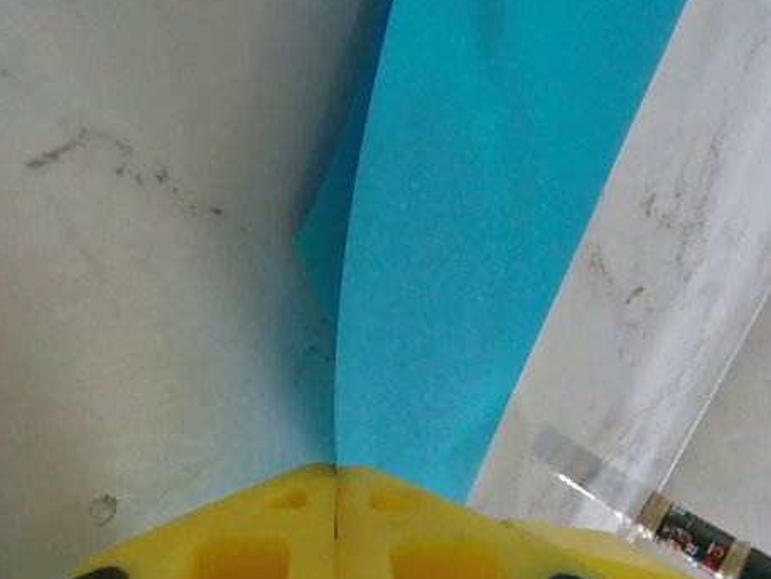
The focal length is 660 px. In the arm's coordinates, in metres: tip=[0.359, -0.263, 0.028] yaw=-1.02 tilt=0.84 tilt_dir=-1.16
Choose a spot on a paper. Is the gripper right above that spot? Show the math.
Paper: at (518, 147)
Going straight down, the gripper lands at: (260, 442)
Error right in the picture ≈ 0.061 m
Error up in the picture ≈ 0.032 m
Picture right, in the arm's axes = (cos(yaw), sin(yaw)) = (cos(-1.02), sin(-1.02)) = (0.523, -0.852)
Picture up, in the arm's axes = (-sin(yaw), cos(yaw)) = (0.852, 0.523)
Move = error right × picture right + error up × picture up = 0.061 × (0.523, -0.852) + 0.032 × (0.852, 0.523) = (0.059, -0.035) m
Target = tip + move = (0.359, -0.263) + (0.059, -0.035) = (0.418, -0.298) m
Distance to move = √(0.059² + (-0.035)²) = 0.069 m
Lined up (within 0.02 m)? 0.069 ≥ 0.02, so no
